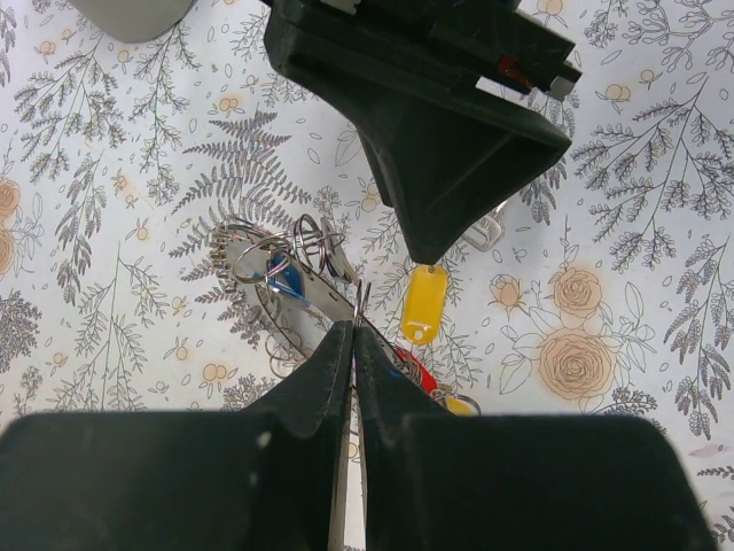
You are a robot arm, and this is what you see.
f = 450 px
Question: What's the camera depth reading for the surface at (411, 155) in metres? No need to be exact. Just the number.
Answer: 0.15

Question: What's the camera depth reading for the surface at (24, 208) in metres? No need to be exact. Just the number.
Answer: 0.33

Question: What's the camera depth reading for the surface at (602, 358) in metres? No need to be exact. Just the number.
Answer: 0.25

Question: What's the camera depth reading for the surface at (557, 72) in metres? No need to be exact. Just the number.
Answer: 0.14

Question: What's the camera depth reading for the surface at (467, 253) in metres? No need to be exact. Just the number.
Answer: 0.27

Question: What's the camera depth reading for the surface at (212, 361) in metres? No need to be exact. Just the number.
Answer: 0.29

